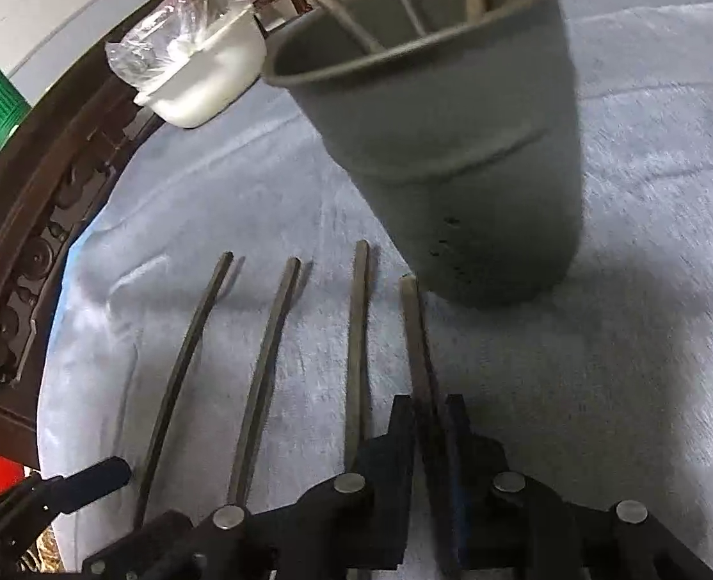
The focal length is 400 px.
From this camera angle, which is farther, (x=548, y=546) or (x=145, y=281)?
(x=145, y=281)

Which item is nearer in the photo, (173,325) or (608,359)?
(608,359)

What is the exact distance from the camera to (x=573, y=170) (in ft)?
0.321

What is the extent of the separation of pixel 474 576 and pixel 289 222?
0.191 m

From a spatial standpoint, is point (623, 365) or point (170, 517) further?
point (170, 517)

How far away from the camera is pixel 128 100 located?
52.3 cm

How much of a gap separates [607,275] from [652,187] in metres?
0.049

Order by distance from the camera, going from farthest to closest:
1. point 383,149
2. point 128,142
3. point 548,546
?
point 128,142 > point 383,149 > point 548,546

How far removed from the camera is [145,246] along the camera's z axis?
316 mm

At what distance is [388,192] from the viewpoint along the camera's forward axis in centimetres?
10.2

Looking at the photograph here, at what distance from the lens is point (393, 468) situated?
0.087m

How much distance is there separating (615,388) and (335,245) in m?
0.137

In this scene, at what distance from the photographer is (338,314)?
167 millimetres

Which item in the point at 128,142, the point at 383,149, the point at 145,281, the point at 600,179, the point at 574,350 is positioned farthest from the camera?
the point at 128,142

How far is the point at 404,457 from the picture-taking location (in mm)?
91

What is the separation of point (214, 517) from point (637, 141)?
206 millimetres

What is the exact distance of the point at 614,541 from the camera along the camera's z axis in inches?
2.08

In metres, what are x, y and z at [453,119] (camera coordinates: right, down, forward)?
(0.019, -0.036, 0.076)

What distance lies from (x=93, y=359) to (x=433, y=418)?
11.78 inches

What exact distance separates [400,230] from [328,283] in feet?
0.235

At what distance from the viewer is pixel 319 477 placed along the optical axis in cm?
13.5

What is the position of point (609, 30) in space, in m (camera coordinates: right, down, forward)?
(0.162, -0.182, 0.183)

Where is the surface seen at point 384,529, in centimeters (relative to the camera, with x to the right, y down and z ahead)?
(0.4, 4.9, 7.0)
